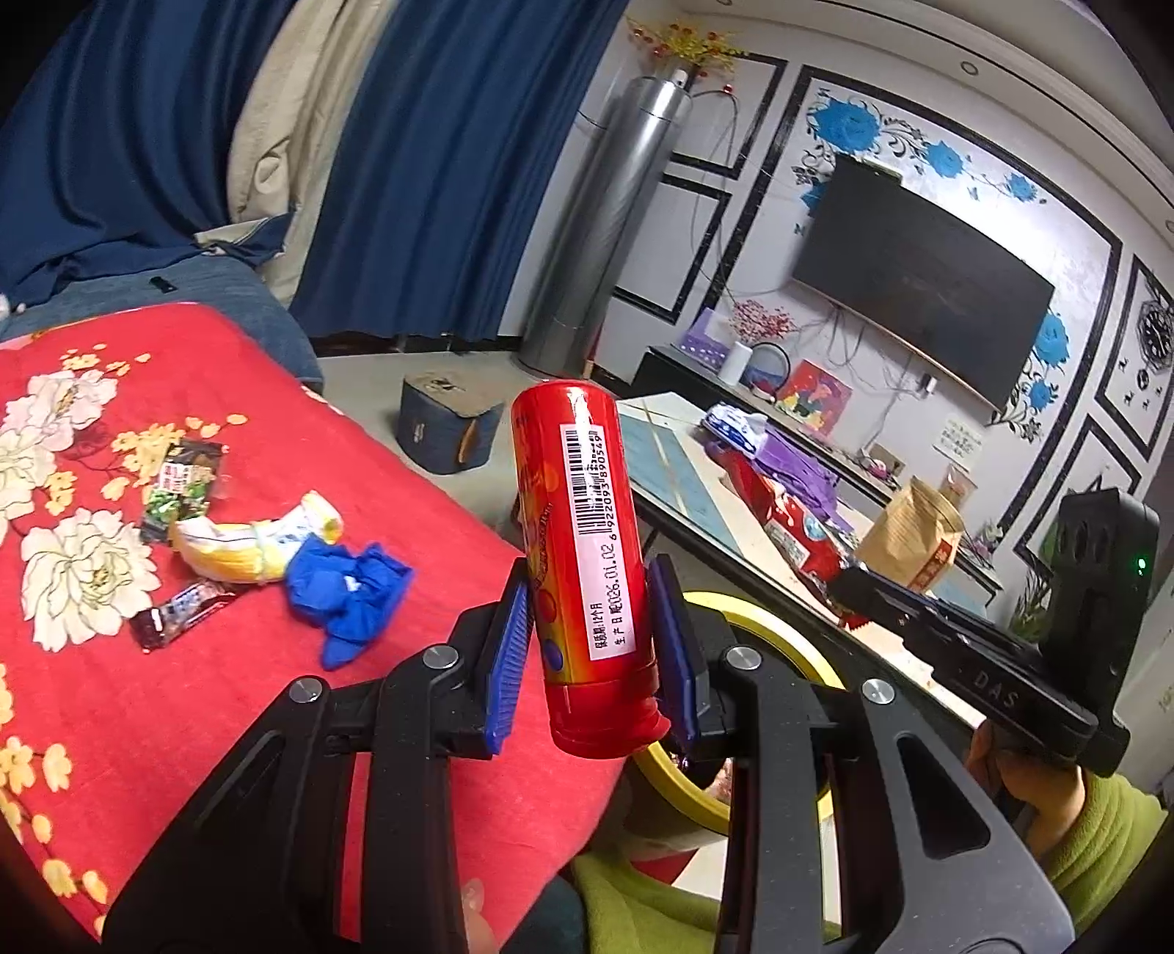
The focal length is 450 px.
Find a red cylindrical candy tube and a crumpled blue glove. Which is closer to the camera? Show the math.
Red cylindrical candy tube: pixel (580, 558), depth ≈ 10.2 cm
Crumpled blue glove: pixel (345, 588), depth ≈ 20.3 cm
Depths: 10.2 < 20.3
Answer: red cylindrical candy tube
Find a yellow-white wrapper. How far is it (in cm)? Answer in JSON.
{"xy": [257, 544], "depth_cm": 18.8}
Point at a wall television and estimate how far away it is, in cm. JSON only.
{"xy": [925, 279], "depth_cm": 148.7}
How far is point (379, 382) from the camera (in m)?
1.710
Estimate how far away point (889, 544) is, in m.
0.737
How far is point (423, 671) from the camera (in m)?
0.071
